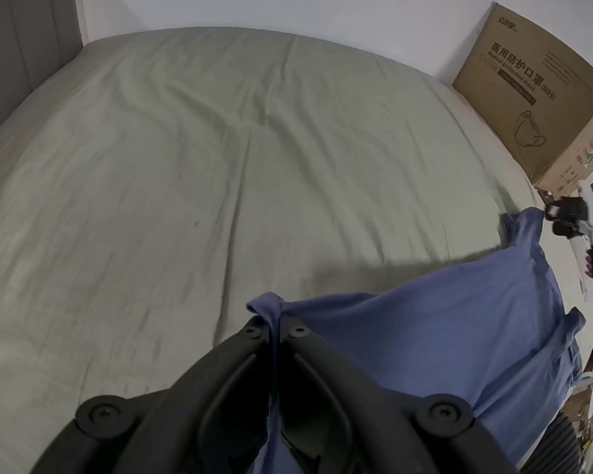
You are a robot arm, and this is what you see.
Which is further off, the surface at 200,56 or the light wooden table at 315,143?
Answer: This image doesn't seem to have a light wooden table in it.
Point to the blue shirt, then give the depth in cm.
Answer: 439,337, 22 cm
Where in the image do you see the green bedsheet, and how far from the camera (in cm)?
Answer: 173,177, 23 cm
